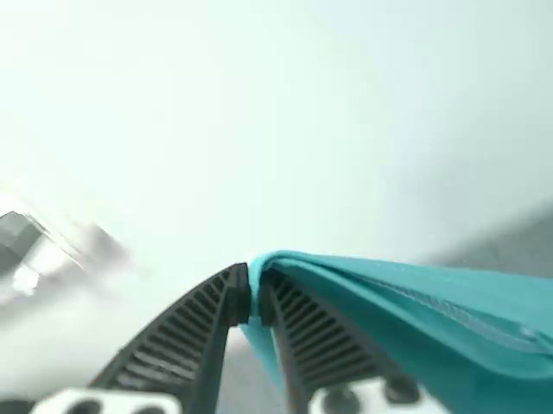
- What's the distance to point (x=450, y=185) from the camera position (m)? Round it. Digits only.
= 0.49
- Tell me how far into the scene point (x=38, y=22) sits, measured from the camera. In m, please. Round it. Digits only.
= 0.38
- Where along the depth axis is point (x=151, y=173), counting from the camera (m)? Round it. Digits only.
= 0.47
- Could you estimate how far point (x=197, y=196) is from the camera (m)? Round it. Digits only.
= 0.49
- Tell me whether point (x=99, y=390) is closer to the camera than point (x=473, y=92).
= Yes
- How long would a straight line from point (x=38, y=22) to point (x=99, y=390) be (m)? Round it. Digits only.
= 0.42
- Would you say point (x=344, y=91) sits under 0.73 meters away from the camera?
= Yes
